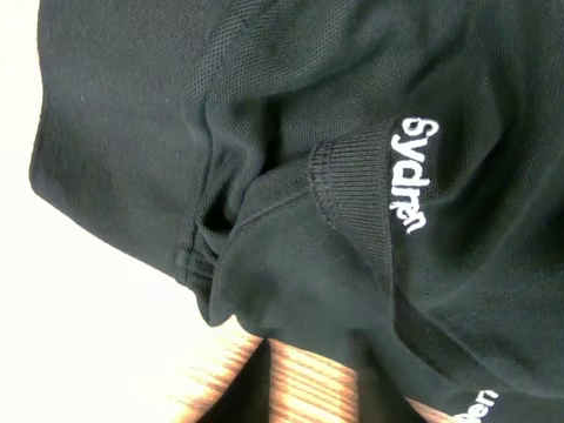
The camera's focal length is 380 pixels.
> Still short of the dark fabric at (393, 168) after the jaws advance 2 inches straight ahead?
no
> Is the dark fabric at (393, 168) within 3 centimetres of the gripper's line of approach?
no
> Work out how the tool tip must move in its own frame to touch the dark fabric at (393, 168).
right 0.9 inches / up 1.4 inches / forward 1.2 inches
